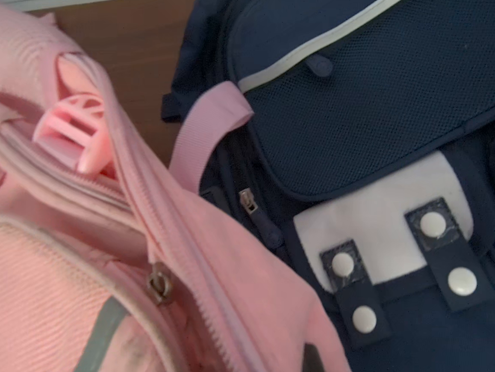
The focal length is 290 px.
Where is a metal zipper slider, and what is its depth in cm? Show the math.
Location: (269, 230)
Opposite edges: (244, 189), (278, 247)
Apparent size = √((278 − 244)² + (247 − 189)²) = 67 px
Actual size ≈ 4.9 cm
Depth = focal length × actual size / apparent size = 290 × 4.9 / 67 = 21.2 cm
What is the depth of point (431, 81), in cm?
20.4
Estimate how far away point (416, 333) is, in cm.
17.3
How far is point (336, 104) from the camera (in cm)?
21.8
